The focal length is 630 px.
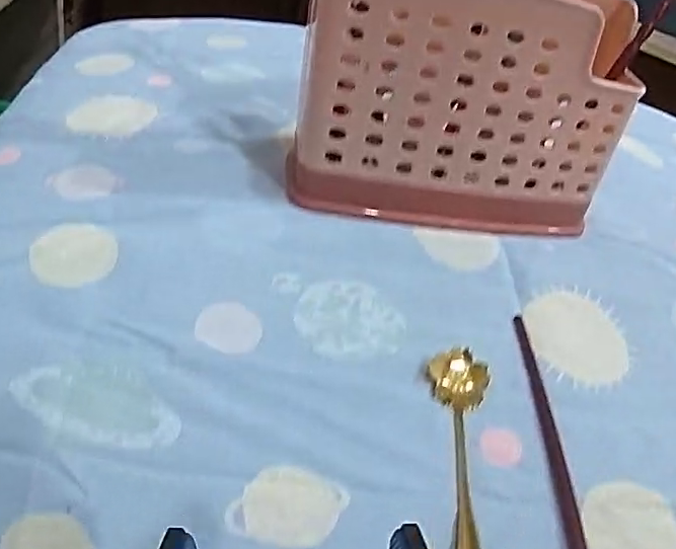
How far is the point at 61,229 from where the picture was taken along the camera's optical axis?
299 mm

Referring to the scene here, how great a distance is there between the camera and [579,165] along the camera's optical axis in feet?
1.11

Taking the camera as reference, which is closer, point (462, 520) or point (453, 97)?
point (462, 520)

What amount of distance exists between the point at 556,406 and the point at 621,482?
4.6 centimetres

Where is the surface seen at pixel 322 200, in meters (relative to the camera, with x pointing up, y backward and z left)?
(0.041, -0.343, 0.008)

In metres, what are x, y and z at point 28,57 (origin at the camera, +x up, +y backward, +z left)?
(0.292, -0.693, 0.381)

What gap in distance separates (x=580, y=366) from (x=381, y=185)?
14.0 centimetres

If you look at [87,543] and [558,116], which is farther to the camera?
[558,116]

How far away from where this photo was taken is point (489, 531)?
0.22 m

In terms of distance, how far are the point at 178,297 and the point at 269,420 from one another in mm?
77

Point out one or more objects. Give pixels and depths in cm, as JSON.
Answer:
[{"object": "gold spoon", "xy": [459, 452], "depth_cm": 24.3}, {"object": "dark red chopstick", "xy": [558, 472], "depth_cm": 24.2}, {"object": "blue planet-print cloth", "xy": [107, 350], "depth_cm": 24.8}, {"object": "pink perforated utensil basket", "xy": [452, 107], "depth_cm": 30.8}]

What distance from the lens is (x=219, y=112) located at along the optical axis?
16.14 inches

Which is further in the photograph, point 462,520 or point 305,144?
point 305,144

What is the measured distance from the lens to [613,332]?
0.31 meters

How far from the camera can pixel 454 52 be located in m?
0.28

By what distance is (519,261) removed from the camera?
0.34 meters

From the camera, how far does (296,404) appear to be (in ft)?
0.81

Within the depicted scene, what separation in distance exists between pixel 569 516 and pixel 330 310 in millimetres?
140
